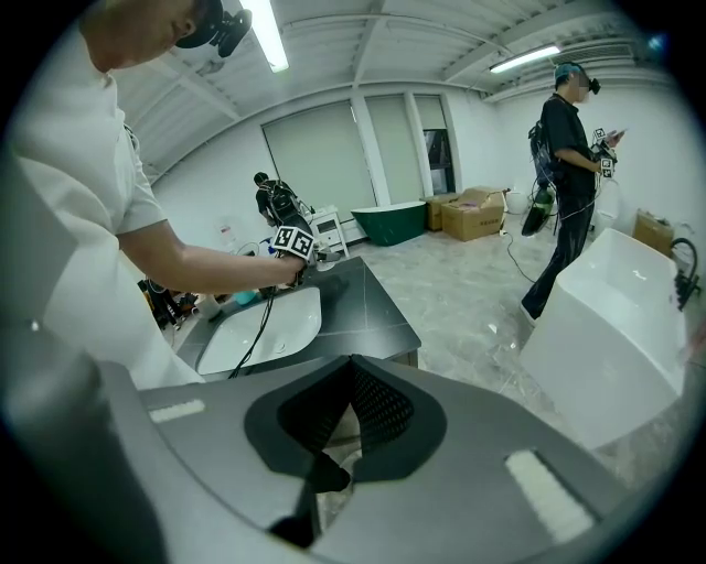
1. What's the distance to pixel column 403, row 360 from the camera position? Round it.
30 cm
2. So how far away from us is pixel column 256, row 216 in this picture? Round it.
263 cm
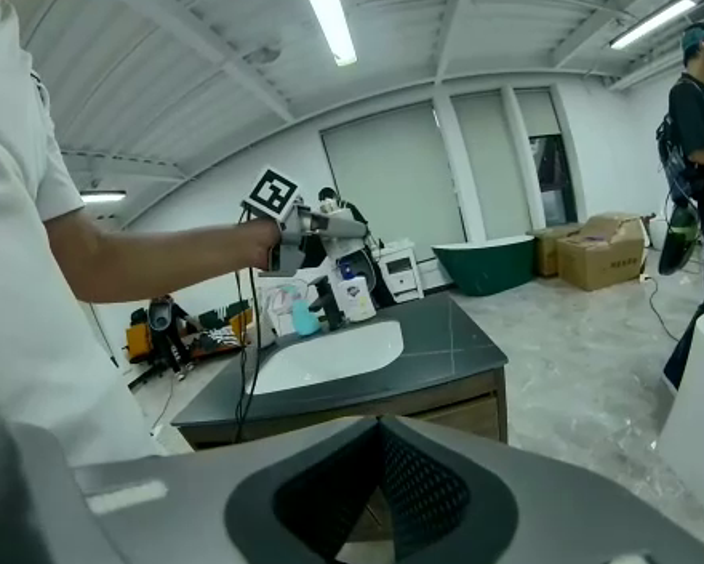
3. What's the distance to pixel column 444, row 345 from the camera position? Round it.
49 cm
4. So how far away from us is pixel column 461, row 109 in this picture? Round it.
274 cm
